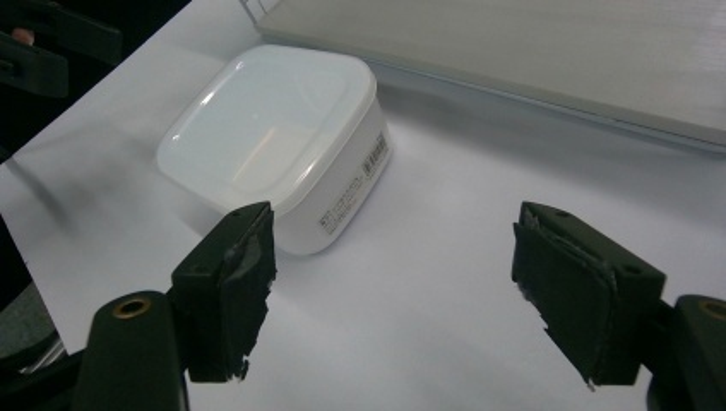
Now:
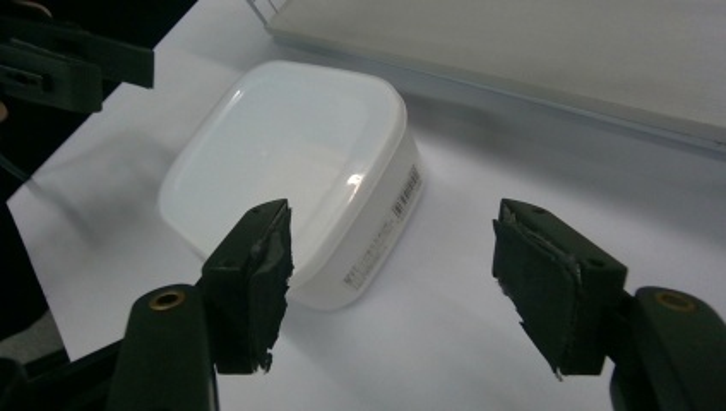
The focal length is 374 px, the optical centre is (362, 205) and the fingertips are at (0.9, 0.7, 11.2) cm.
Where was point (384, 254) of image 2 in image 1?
[355, 205]
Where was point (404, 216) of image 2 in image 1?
[373, 175]
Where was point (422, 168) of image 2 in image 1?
[388, 138]
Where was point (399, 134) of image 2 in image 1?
[368, 103]
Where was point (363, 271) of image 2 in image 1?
[336, 218]
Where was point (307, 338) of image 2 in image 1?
[284, 282]
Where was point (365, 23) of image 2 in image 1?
[345, 24]
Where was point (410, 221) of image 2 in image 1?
[377, 184]
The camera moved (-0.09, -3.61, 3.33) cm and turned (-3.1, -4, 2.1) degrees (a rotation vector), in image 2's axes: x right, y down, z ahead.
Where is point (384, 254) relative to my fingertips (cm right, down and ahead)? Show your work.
Same point in image 1: (355, 205)
Lens distortion: small
With the camera's turn undone = (355, 205) rotated by (3.1, 4, -2.1) degrees = (381, 185)
Shift in y = 185 − 254 = -69 px
Pixels from centre = 185 − 205 = -20 px
Depth = (focal length × move down − pixels from centre × move ahead) / shift = (374 × (-3.61) − (-20) × 3.33) / (-69) = (-1350.14 − (-66.6)) / (-69) = -1283.54 / (-69) = 18.6 cm
Right of the camera = (x − centre x) × depth / focal length = (384 − 362) × 18.6 / 374 = 1.1 cm
Down from the camera = (y − centre y) × depth / focal length = (254 − 205) × 18.6 / 374 = 2.4 cm
From the fingertips = (right, down, depth) − fingertips = (1.1, 2.4, 18.6) − (0.9, 0.7, 11.2) = (0.2, 1.7, 7.4) cm
Between the fingers? no
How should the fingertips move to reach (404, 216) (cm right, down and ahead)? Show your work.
Same point in image 1: (373, 175)
Lens distortion: small
With the camera's turn undone = (373, 175) rotated by (3.1, 4, -2.1) degrees = (398, 153)
Shift in y = 153 − 216 = -63 px
Pixels from centre = 153 − 205 = -52 px
Depth = (focal length × move down − pixels from centre × move ahead) / shift = (374 × (-3.61) − (-52) × 3.33) / (-63) = (-1350.14 − (-173.16)) / (-63) = -1176.98 / (-63) = 18.7 cm
Right of the camera = (x − centre x) × depth / focal length = (404 − 362) × 18.7 / 374 = 2.1 cm
Down from the camera = (y − centre y) × depth / focal length = (216 − 205) × 18.7 / 374 = 0.5 cm
From the fingertips = (right, down, depth) − fingertips = (2.1, 0.5, 18.7) − (0.9, 0.7, 11.2) = (1.2, -0.2, 7.5) cm
Between the fingers? no
